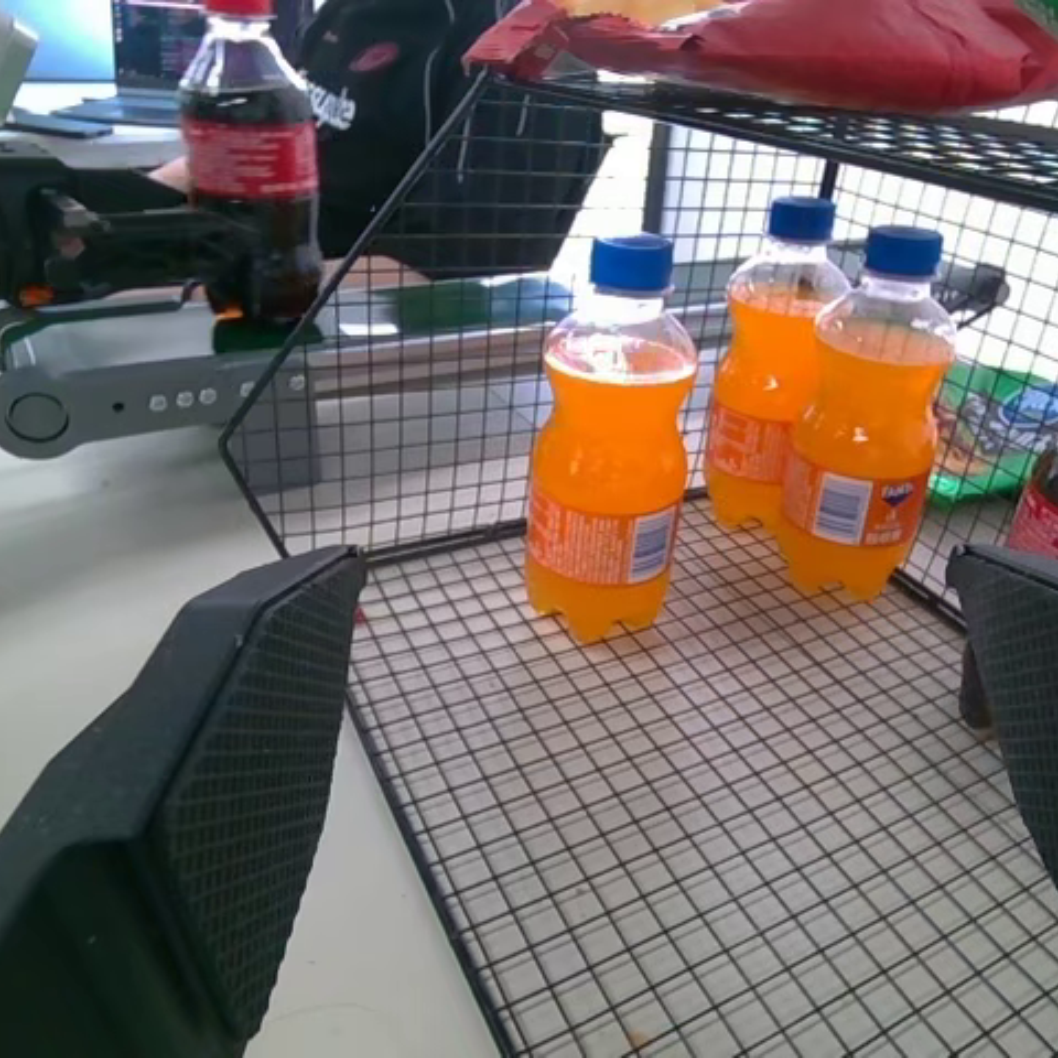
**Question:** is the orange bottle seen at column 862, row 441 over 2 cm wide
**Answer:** yes

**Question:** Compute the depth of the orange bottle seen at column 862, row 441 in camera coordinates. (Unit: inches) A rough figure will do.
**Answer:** 14 in or so.

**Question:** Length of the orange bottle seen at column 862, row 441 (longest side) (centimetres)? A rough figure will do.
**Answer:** I'd guess 15 cm.

